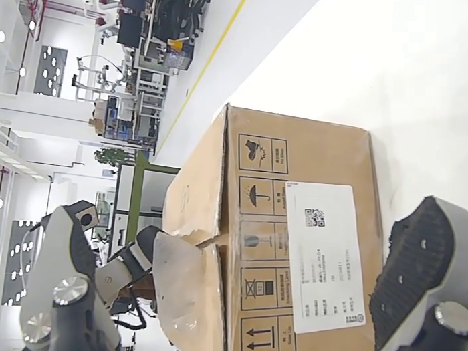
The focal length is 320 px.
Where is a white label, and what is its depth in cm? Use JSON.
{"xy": [326, 280], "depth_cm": 28.3}
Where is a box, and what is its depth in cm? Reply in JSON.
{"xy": [276, 199], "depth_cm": 27.7}
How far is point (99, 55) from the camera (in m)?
5.635
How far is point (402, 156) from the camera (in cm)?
29.6
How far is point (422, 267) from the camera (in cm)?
7.8
